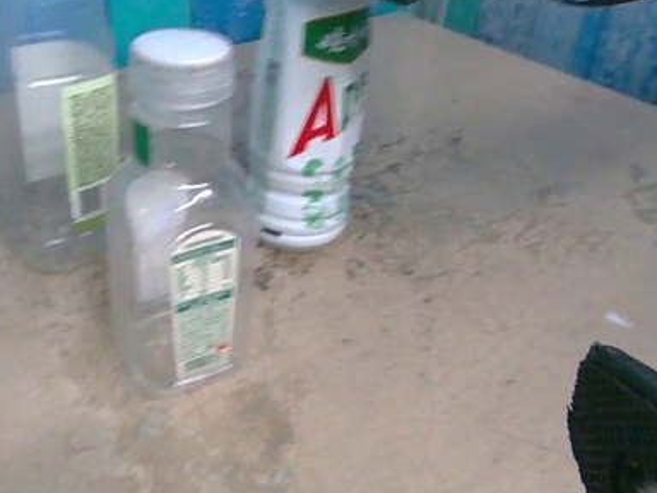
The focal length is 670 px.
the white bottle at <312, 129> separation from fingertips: 0.28 metres
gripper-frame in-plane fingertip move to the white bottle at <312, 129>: 0.02 metres to the right and 0.08 metres down
